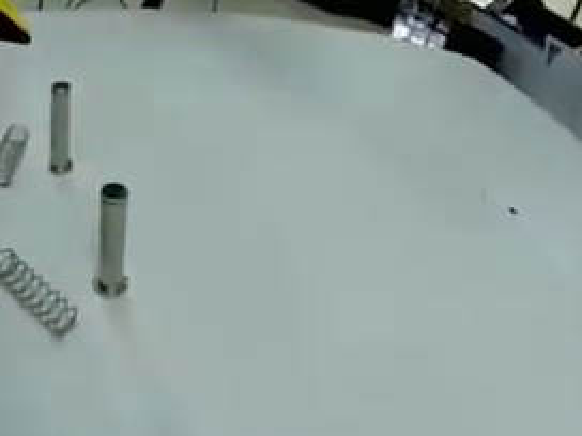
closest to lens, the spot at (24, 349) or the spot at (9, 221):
spot at (24, 349)
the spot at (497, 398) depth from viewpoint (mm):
224
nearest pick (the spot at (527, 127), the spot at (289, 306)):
spot at (289, 306)
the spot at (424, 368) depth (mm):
225
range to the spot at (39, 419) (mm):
140
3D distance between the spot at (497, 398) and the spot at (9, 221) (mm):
290
